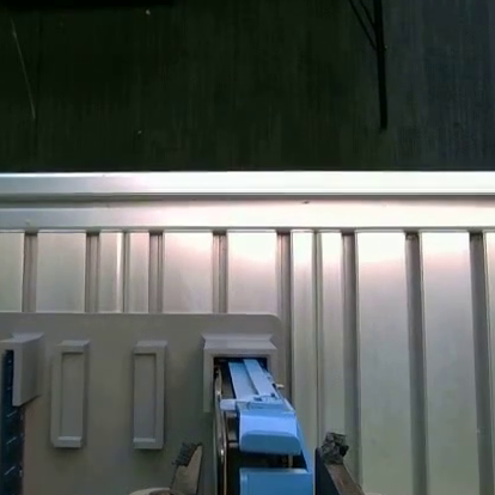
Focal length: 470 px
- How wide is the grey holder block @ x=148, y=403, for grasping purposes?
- 1.8 centimetres
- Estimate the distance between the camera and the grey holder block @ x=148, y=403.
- 27.2 centimetres
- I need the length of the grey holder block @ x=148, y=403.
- 6.1 centimetres
